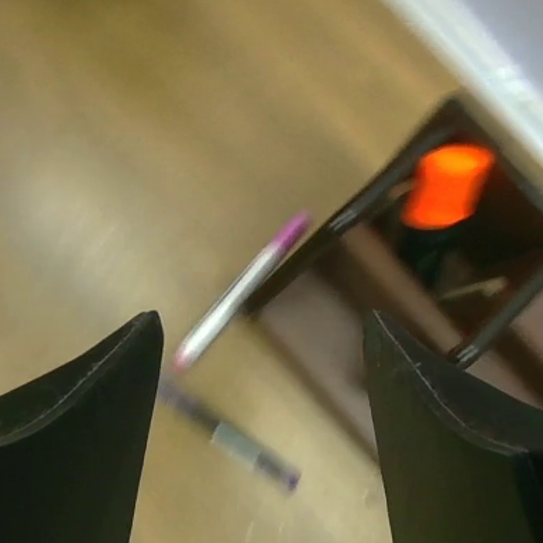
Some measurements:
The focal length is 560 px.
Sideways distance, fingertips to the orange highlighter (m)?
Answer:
right 0.078
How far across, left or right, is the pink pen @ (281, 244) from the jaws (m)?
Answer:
right 0.006
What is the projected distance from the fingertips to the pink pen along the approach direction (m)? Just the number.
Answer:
0.148
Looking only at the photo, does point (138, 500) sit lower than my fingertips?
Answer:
yes
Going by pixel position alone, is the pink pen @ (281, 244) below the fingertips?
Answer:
no
